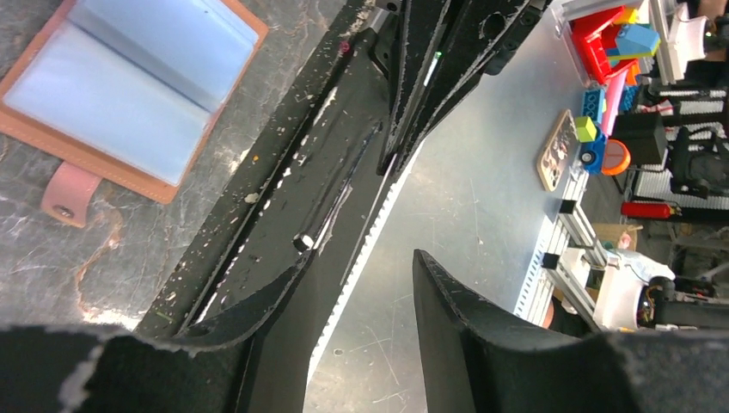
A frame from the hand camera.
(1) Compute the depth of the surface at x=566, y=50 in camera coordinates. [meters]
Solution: It's roughly 0.662 meters from the lens.
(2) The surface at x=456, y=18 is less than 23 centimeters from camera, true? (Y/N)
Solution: Y
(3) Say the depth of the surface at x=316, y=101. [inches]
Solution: The camera is 13.4 inches from the surface at x=316, y=101.
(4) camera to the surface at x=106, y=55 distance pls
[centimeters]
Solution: Roughly 22.5 centimeters.
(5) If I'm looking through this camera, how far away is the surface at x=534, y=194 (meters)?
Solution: Roughly 0.624 meters from the viewpoint.
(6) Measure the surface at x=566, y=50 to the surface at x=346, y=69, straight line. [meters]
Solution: Roughly 0.509 meters in a straight line.
